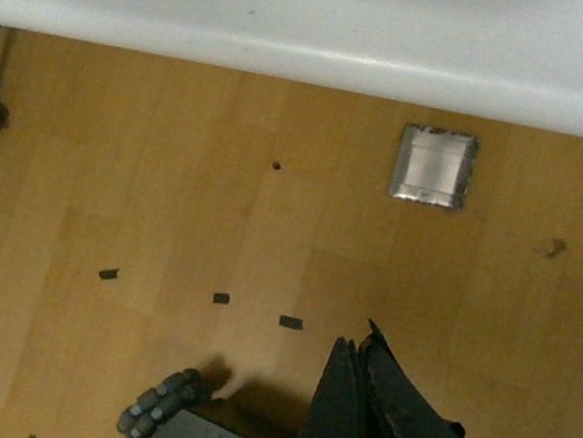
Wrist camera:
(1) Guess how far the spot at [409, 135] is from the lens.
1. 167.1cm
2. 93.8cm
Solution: 2. 93.8cm
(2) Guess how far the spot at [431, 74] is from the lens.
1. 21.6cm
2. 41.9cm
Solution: 1. 21.6cm
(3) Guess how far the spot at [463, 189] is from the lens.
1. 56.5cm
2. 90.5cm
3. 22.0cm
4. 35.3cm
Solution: 2. 90.5cm
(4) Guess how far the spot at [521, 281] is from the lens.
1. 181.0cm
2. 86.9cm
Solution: 2. 86.9cm
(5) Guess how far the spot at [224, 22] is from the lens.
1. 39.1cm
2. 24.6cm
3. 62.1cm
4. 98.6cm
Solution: 2. 24.6cm
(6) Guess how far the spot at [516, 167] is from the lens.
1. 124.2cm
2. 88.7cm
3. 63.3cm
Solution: 2. 88.7cm
